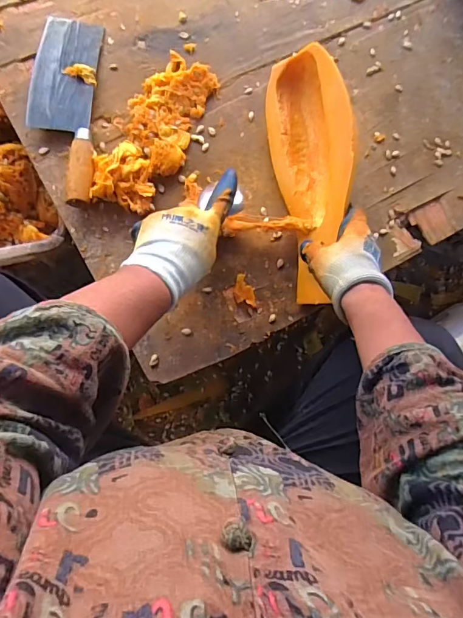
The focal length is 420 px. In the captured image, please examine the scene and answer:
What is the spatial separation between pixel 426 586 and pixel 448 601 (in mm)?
15

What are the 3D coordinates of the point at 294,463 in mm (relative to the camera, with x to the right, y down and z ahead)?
(50, 122, 329)

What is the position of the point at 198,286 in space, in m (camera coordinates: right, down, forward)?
(-0.043, -0.030, 0.546)

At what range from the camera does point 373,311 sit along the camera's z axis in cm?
40.3

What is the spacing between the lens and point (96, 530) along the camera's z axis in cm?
21.2

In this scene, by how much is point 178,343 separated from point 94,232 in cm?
18.1

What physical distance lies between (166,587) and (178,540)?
0.101ft

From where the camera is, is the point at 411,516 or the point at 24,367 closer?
the point at 24,367

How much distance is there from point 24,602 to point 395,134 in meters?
0.638

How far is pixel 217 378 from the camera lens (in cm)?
82.6

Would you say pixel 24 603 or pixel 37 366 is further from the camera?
pixel 37 366

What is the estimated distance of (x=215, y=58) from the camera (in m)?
0.582

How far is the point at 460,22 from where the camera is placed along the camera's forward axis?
2.020 ft

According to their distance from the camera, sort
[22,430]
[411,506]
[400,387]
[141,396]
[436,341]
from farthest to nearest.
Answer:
[141,396] → [436,341] → [400,387] → [411,506] → [22,430]

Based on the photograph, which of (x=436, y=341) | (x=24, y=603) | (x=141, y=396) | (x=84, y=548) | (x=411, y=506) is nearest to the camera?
(x=24, y=603)

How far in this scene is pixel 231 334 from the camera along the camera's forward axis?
1.783ft

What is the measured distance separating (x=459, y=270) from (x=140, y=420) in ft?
2.399

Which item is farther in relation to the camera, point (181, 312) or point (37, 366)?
point (181, 312)

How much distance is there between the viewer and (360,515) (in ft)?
0.889

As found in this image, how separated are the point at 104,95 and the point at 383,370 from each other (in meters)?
0.503

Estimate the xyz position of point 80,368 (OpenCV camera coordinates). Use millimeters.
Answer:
(-109, 43, 300)

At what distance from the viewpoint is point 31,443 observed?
0.246 metres

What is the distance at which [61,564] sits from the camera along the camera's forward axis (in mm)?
188
